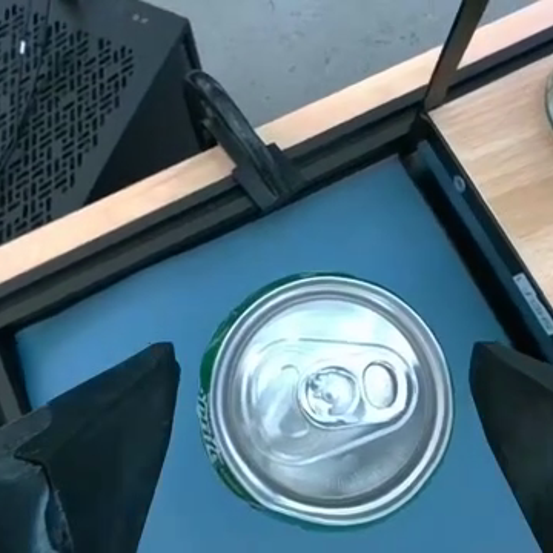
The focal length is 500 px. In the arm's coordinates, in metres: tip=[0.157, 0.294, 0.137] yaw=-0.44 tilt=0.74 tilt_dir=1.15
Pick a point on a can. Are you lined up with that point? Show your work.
Can: pixel (331, 398)
Where the gripper would land if lowered straight down: (323, 369)
Error right in the image ≈ 0.002 m
Error up in the image ≈ -0.006 m
Image right, in the arm's axes = (cos(yaw), sin(yaw)) = (cos(-0.44), sin(-0.44)) = (0.905, -0.426)
Image up, in the arm's axes = (-sin(yaw), cos(yaw)) = (0.426, 0.905)
Move = error right * image right + error up * image up = 0.002 * (0.905, -0.426) + (-0.006) * (0.426, 0.905) = (-0.001, -0.006) m
Target = tip + move = (0.157, 0.294) + (-0.001, -0.006) = (0.156, 0.288) m
Length of the move = sqrt((-0.001)^2 + (-0.006)^2) = 0.006 m
Lined up (within 0.02 m)? 0.006 < 0.02, so yes
